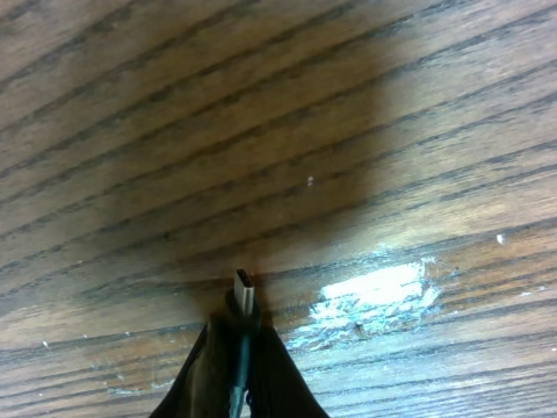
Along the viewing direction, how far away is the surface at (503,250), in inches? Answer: Its depth is about 3.5 in.
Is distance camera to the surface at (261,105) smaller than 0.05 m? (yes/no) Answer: No.
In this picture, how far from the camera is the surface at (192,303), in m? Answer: About 0.094 m.
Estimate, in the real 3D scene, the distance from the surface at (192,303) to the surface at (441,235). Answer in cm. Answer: approx 6.1 cm
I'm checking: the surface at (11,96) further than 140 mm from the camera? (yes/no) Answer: No.
